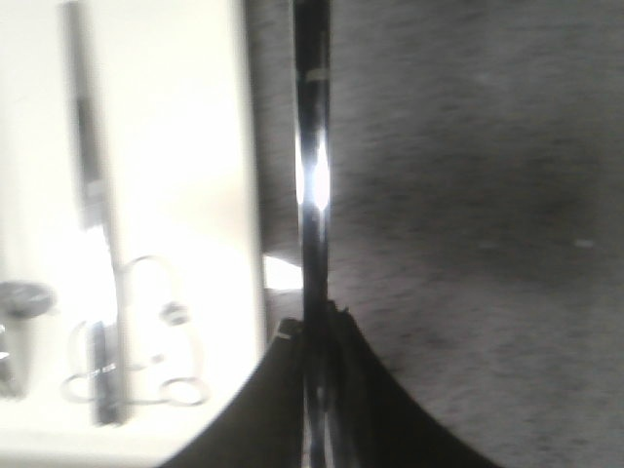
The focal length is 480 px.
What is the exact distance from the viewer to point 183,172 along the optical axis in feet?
0.688

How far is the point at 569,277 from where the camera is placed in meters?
0.205

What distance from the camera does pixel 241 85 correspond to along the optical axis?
0.662 feet

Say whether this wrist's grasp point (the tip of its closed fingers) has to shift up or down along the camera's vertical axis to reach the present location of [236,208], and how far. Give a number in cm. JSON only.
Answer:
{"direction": "up", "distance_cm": 3.8}

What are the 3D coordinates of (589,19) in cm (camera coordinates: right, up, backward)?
(11.1, 8.1, -19.2)

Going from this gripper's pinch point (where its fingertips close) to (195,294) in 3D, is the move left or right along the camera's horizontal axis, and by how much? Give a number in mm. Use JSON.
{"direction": "left", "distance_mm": 54}

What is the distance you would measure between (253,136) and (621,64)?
15.1 cm

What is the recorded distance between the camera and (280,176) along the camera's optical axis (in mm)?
208

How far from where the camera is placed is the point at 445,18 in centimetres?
19.6

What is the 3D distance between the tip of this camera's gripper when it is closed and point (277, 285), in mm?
100

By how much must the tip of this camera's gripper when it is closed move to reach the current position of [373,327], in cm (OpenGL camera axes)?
(2.6, -1.5, -9.8)

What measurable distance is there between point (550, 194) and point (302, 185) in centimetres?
14.8

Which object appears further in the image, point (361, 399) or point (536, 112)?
point (536, 112)

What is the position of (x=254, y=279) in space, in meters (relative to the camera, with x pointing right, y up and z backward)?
(-0.024, -0.025, -0.212)

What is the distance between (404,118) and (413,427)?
153mm

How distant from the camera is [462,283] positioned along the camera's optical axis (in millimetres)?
209

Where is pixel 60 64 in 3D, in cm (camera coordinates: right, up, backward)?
(-10.6, 6.8, -20.8)

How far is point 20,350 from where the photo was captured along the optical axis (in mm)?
226

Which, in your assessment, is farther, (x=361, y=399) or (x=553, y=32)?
(x=553, y=32)

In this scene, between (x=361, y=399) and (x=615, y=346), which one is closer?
(x=361, y=399)

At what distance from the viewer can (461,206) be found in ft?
0.672

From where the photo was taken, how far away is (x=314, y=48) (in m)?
0.080

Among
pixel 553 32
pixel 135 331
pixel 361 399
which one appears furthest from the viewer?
pixel 135 331

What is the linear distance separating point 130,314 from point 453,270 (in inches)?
5.76

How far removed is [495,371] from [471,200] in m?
0.077

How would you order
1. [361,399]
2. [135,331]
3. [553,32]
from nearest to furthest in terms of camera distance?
1. [361,399]
2. [553,32]
3. [135,331]

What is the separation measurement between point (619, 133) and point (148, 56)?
19.7cm
